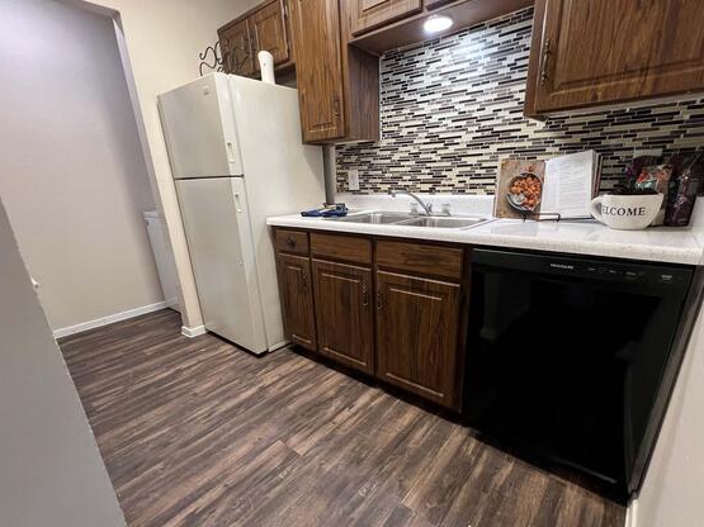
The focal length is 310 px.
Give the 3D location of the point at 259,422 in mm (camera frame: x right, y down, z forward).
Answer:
(-441, 770, 1544)

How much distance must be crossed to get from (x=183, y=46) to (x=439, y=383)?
2600 mm

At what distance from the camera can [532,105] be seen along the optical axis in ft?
3.75

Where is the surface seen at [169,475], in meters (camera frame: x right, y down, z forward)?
(-0.73, 0.86, 1.30)

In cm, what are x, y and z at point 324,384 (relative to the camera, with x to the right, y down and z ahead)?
(-15, 69, 179)

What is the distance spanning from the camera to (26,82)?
2.28 metres

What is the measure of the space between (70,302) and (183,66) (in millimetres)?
2015

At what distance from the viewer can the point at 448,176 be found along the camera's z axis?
5.74ft

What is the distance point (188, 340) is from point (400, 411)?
1692 millimetres

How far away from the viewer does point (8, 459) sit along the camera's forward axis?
487 mm

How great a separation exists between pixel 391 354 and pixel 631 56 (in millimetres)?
1431

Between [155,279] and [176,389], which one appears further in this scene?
[155,279]

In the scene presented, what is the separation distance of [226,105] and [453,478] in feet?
6.77

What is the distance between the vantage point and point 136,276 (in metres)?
2.89

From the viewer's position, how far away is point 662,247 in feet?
2.74

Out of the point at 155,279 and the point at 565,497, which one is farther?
the point at 155,279

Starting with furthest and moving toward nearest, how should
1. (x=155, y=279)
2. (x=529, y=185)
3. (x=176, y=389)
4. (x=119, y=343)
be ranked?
(x=155, y=279), (x=119, y=343), (x=176, y=389), (x=529, y=185)

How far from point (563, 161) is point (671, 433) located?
1.04m

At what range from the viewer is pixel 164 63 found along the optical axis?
2079 mm

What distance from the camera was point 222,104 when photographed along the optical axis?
5.63ft

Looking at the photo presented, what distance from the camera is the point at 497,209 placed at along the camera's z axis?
153cm

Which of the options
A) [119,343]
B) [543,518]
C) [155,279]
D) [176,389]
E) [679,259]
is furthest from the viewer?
[155,279]
